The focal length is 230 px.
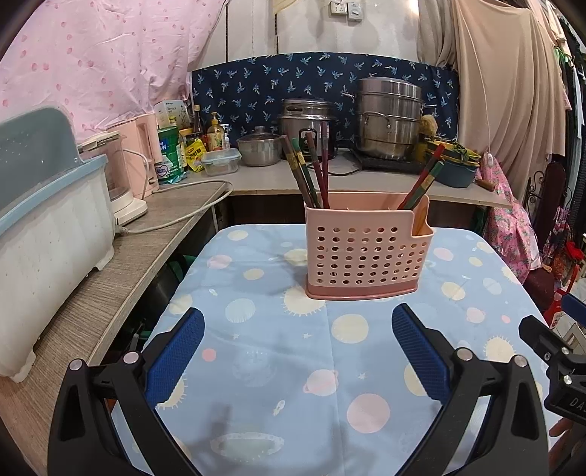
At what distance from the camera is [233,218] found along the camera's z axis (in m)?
0.85

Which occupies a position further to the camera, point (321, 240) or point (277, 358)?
point (321, 240)

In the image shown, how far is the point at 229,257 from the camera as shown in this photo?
0.44 m

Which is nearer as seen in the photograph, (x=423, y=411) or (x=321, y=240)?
(x=423, y=411)

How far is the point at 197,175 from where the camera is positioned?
2.719 ft

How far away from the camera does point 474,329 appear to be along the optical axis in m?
0.25

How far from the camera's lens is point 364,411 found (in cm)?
18.8

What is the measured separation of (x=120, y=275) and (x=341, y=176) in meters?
0.69

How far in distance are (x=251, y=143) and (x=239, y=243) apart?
0.51 metres

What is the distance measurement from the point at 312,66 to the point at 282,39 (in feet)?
0.93

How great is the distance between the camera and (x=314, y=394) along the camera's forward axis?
0.21 m

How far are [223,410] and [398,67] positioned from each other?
1.40 m

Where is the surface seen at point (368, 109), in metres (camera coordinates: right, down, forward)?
(0.279, -0.480, 0.738)

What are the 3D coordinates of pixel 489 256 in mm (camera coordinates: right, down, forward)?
(452, 43, 390)

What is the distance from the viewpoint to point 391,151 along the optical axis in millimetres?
788

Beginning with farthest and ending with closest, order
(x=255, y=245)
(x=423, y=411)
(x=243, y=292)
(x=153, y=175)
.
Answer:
(x=153, y=175), (x=255, y=245), (x=243, y=292), (x=423, y=411)

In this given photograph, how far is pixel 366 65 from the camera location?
0.88m
